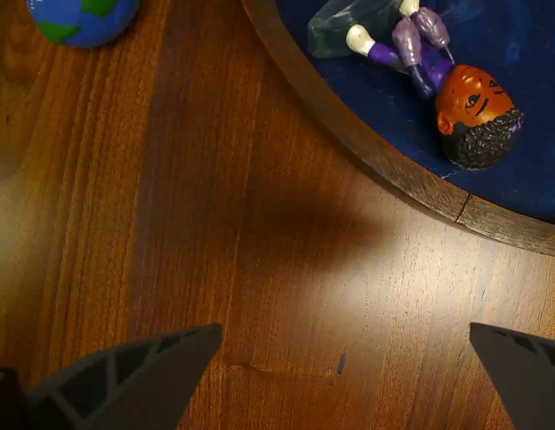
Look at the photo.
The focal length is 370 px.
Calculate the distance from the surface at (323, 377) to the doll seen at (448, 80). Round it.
approx. 0.19m
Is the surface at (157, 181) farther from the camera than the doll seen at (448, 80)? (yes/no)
yes
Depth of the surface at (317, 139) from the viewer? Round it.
approx. 0.22m
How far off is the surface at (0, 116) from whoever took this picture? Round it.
approx. 0.25m
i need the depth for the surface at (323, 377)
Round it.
approx. 0.22m
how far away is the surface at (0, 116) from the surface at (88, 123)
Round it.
approx. 0.08m
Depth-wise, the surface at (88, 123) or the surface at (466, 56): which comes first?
the surface at (466, 56)
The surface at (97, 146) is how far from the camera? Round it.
approx. 0.24m
